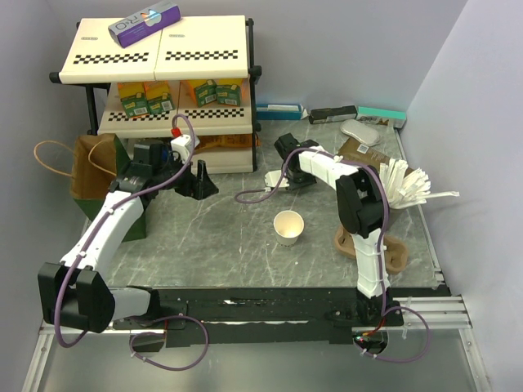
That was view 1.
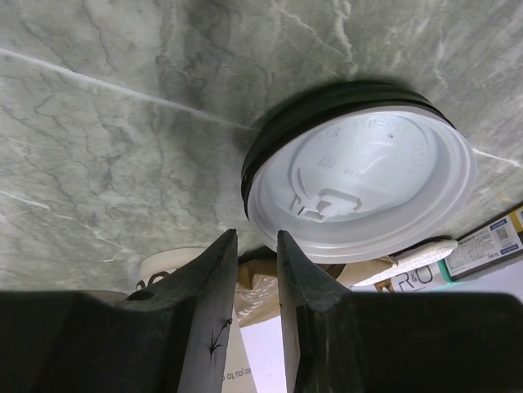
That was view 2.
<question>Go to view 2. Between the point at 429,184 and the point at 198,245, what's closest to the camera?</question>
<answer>point at 429,184</answer>
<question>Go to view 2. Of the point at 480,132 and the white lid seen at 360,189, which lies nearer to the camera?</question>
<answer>white lid seen at 360,189</answer>
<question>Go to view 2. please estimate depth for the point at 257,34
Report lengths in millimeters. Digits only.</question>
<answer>94</answer>
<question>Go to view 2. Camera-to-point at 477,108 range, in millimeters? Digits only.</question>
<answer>153</answer>
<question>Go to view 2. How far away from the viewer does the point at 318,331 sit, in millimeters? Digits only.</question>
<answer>47</answer>
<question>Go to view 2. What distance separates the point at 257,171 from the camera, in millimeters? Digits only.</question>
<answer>124</answer>
